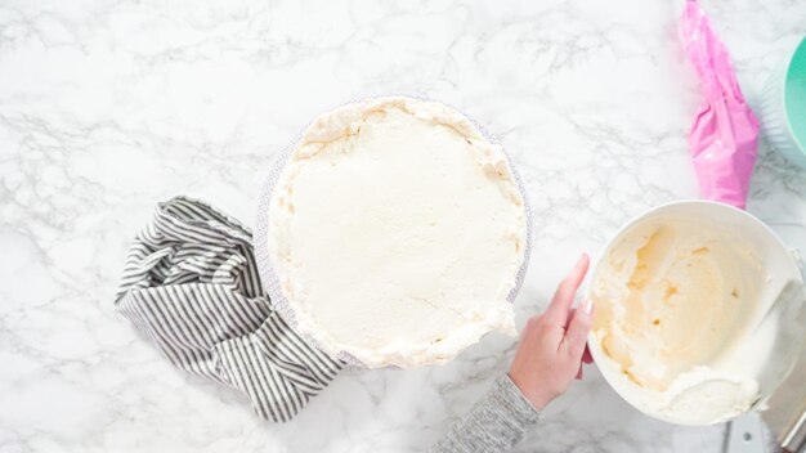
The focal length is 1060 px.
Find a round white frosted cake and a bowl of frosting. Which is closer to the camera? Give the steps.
Round white frosted cake: pixel (397, 232), depth ≈ 89.7 cm
Bowl of frosting: pixel (694, 312), depth ≈ 103.3 cm
Depths: 89.7 < 103.3
Closer to the camera: round white frosted cake
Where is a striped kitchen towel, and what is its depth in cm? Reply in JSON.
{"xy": [218, 310], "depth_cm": 103.4}
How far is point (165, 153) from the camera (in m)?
1.082
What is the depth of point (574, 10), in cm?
108.1
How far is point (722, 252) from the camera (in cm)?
101.9
